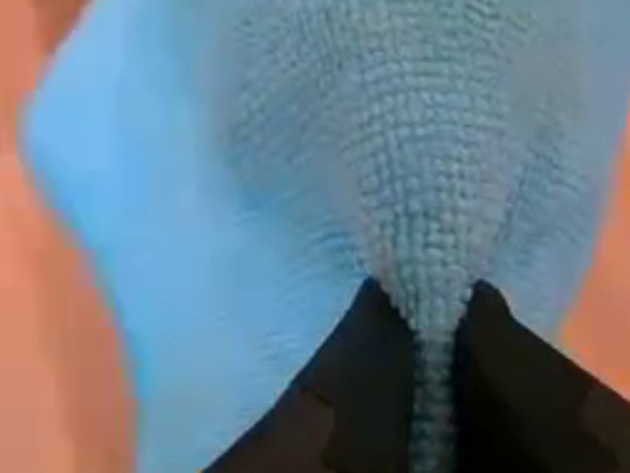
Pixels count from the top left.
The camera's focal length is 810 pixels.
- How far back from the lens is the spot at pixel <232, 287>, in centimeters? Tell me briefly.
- It's about 11.9 cm away.
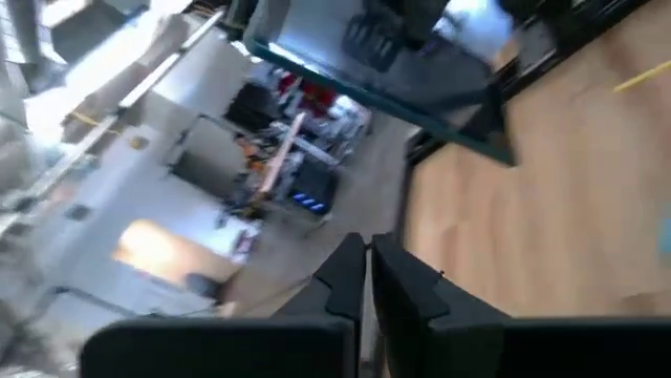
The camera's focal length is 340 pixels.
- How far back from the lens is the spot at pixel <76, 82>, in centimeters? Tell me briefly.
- It's about 306.5 cm away.
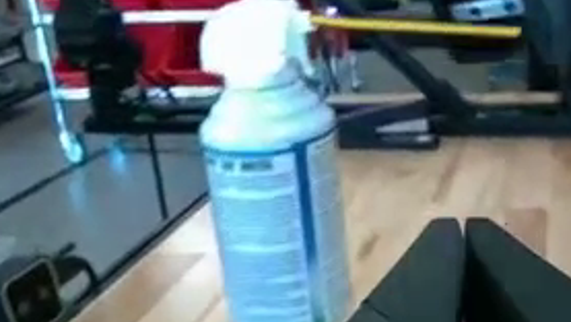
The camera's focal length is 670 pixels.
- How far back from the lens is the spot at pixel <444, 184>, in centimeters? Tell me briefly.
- It's about 64.5 cm away.
